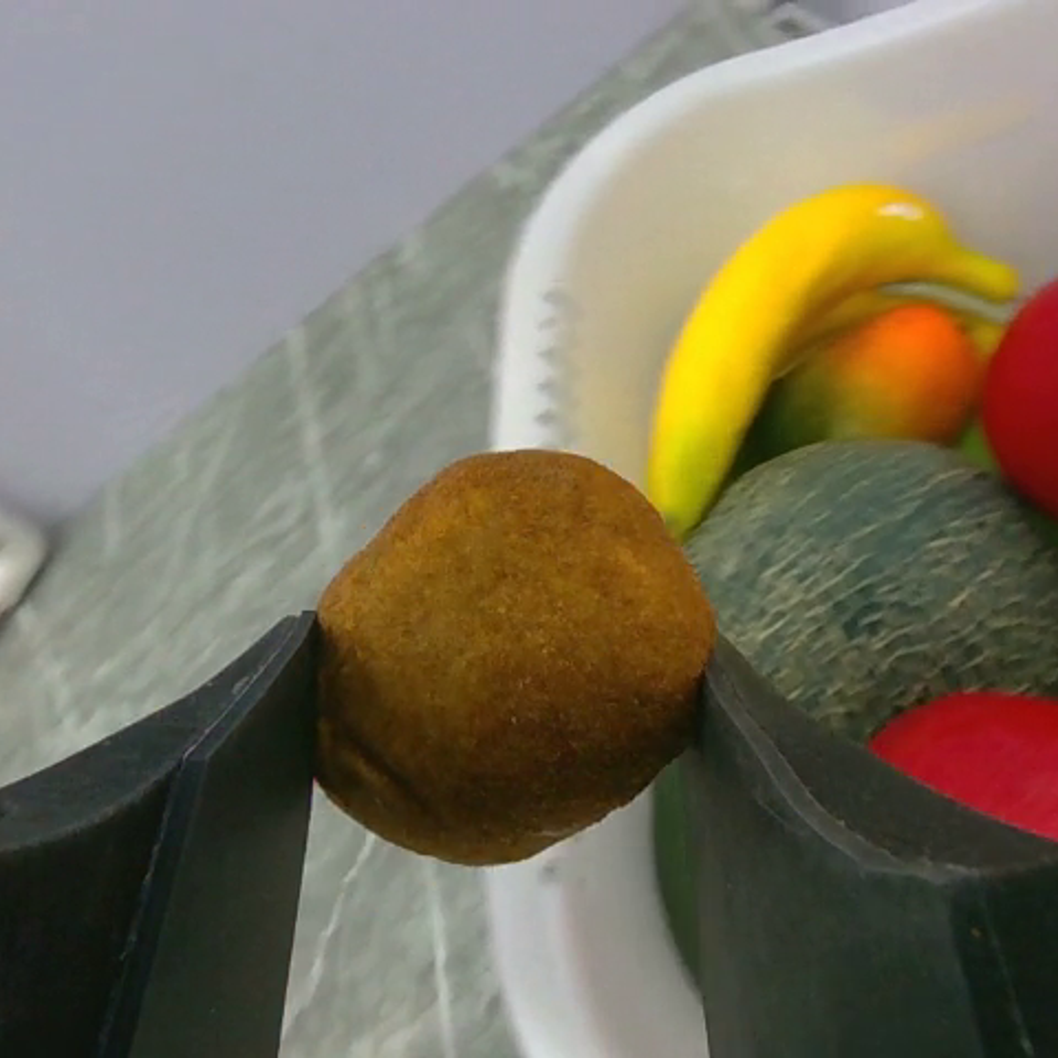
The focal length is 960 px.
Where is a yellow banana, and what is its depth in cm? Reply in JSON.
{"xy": [865, 236], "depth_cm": 32.4}
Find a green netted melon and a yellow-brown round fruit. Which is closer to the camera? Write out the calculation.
Green netted melon: at (891, 589), depth: about 24.5 cm
Yellow-brown round fruit: at (514, 616), depth: about 11.8 cm
Compare the depths: 11.8 < 24.5
Answer: yellow-brown round fruit
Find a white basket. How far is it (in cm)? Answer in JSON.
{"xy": [1034, 109], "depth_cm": 31.9}
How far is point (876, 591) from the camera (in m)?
0.245
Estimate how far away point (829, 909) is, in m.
0.068
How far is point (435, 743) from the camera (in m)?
0.117
